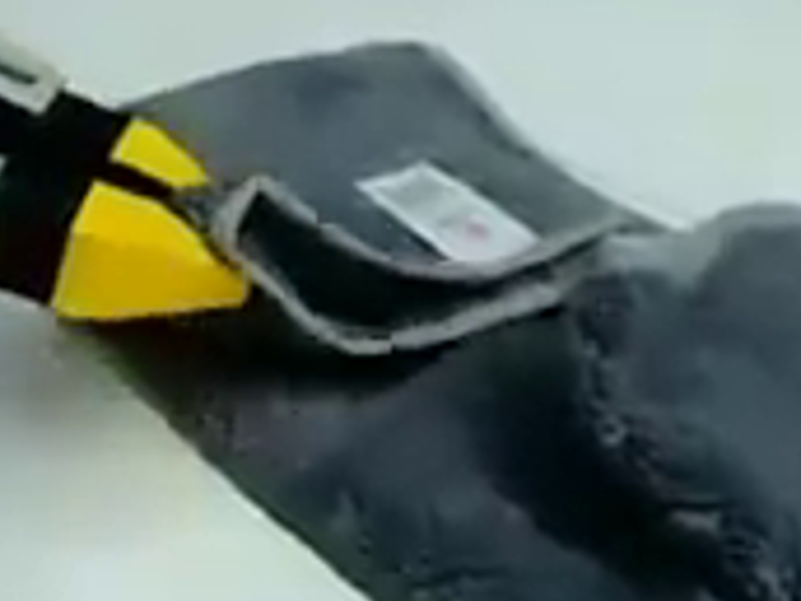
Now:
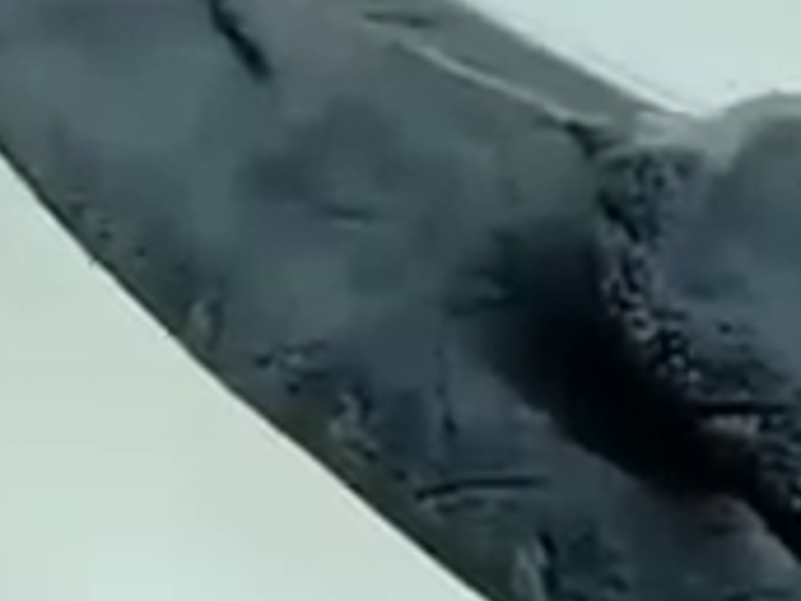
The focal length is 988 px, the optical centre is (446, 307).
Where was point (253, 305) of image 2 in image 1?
[260, 414]
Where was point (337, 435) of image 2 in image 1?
[337, 532]
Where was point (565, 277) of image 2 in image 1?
[543, 385]
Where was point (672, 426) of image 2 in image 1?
[640, 522]
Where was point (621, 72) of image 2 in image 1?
[609, 184]
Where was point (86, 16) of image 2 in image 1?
hidden
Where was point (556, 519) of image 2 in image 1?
out of view
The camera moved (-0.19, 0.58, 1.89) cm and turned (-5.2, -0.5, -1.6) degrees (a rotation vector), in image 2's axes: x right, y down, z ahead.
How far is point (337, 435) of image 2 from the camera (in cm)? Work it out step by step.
Match in image 1: (337, 532)
Lens distortion: small
Corrected for the turn = (337, 532) rotated by (5.2, 0.5, 1.6) degrees = (343, 436)
Parallax in x = 343 - 337 = 6 px, too small to triangulate
Estimated depth: about 20.4 cm
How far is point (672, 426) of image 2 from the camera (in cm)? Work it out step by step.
Match in image 1: (640, 522)
Lens distortion: small
Corrected for the turn = (640, 522) rotated by (5.2, 0.5, 1.6) degrees = (641, 435)
Parallax in x = 641 - 672 = -31 px
Pixels from centre = 641 - 446 = 195 px
Depth = (focal length * move right - pixels from centre * move ahead) / parallax = (988 * (-0.19) - 195 * 1.89) / (-31) = (-187.72 - 368.55) / (-31) = -556.27 / (-31) = 17.9 cm
